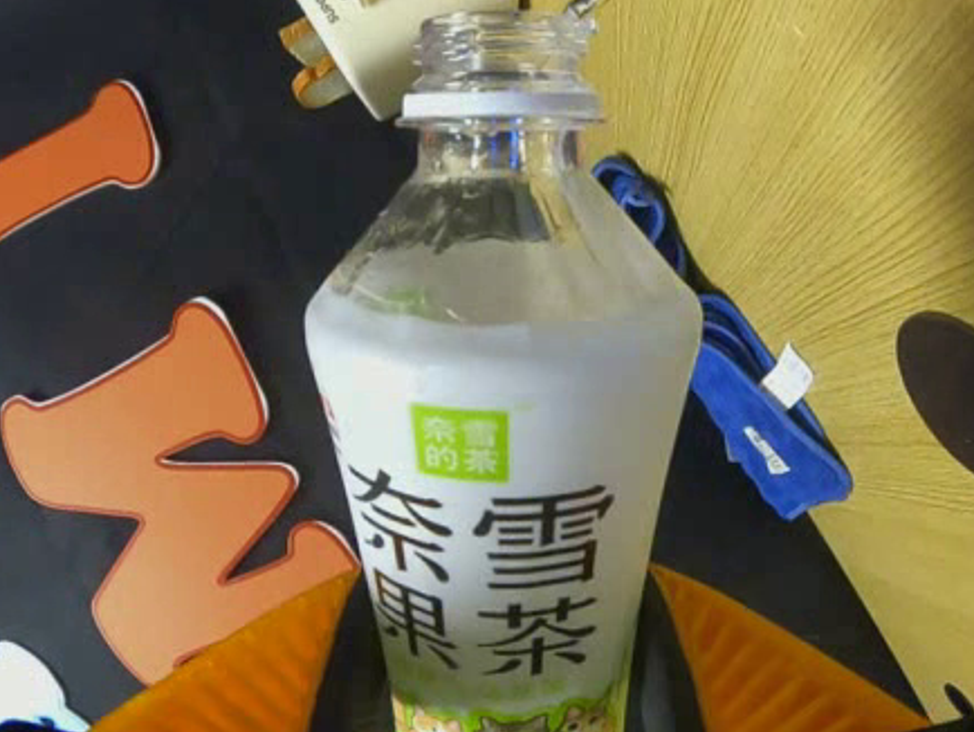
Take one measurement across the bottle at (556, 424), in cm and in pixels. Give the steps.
Physical size ~ 4.8 cm
Opposite edges: (343, 466), (684, 399)
Size in pixels = sqrt((684 - 343)**2 + (466 - 399)**2) = 348 px
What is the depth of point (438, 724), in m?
0.10
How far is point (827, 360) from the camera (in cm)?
38.9
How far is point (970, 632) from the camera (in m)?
0.36
